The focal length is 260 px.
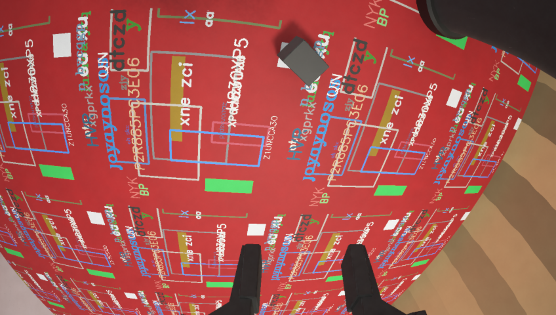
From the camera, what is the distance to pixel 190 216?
0.30 meters

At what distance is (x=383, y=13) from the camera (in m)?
0.21

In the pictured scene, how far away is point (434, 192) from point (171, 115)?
0.40 meters

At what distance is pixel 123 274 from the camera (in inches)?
13.89

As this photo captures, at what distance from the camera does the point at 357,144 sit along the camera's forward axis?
285 millimetres

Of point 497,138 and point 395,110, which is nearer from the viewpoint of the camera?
point 395,110

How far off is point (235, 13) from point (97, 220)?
12.11 inches

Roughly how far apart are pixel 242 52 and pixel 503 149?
0.48 metres

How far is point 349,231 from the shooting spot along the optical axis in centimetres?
37.3

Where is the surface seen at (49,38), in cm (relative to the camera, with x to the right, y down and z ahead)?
(-21.8, -11.3, 15.7)

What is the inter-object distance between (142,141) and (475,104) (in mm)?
425

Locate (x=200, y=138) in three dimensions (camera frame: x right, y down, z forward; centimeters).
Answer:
(-7.7, -1.9, 24.8)

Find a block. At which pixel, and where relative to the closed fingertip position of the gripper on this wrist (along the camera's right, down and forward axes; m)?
[303,60], offset (0.009, -0.120, 0.093)

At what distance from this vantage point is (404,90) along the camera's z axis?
256 millimetres

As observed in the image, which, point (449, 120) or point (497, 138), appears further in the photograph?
point (497, 138)

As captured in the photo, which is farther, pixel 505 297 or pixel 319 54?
pixel 505 297

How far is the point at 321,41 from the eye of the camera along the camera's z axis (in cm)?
21.5

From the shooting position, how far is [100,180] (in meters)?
0.25
